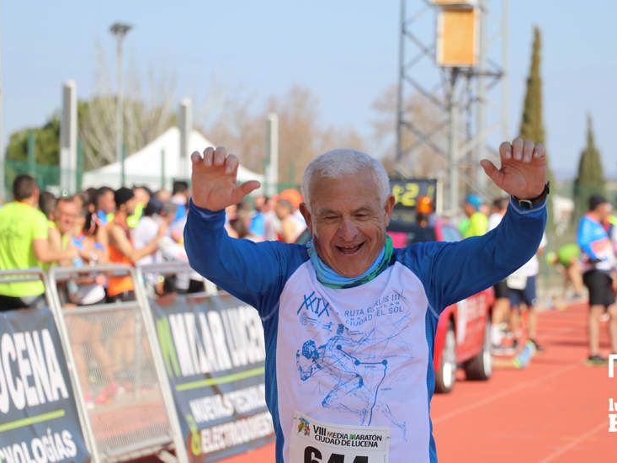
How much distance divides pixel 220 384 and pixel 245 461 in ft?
2.10

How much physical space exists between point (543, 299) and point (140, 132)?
89.7 ft

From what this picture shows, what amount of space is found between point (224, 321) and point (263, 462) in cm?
117

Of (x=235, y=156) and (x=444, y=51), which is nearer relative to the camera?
(x=235, y=156)

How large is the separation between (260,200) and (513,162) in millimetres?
14033

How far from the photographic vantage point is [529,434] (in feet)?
33.4

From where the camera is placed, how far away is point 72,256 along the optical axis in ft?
30.6

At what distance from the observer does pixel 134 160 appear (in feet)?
96.5

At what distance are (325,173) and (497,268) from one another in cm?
62

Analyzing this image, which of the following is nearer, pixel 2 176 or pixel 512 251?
pixel 512 251

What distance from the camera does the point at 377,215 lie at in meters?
3.65

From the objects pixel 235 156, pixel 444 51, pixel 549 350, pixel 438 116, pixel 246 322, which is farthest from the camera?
pixel 438 116

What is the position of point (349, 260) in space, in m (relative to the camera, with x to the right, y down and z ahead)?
(0.13, 0.09, 3.63)

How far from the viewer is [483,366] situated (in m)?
13.6

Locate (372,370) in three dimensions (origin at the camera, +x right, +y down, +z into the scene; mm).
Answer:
(199, 433, 3579)

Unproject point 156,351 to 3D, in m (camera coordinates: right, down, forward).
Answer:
(-1.10, 0.87, 8.42)

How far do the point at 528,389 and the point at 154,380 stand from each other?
605 cm

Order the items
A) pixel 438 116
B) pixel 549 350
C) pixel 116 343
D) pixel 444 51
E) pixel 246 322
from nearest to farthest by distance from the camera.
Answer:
pixel 116 343
pixel 246 322
pixel 549 350
pixel 444 51
pixel 438 116

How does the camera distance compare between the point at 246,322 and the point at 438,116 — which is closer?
the point at 246,322

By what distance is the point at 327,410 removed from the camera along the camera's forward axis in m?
3.61

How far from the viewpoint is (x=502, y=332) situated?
55.5 feet

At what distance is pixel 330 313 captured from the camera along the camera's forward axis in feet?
11.9

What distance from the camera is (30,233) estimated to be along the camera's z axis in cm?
937
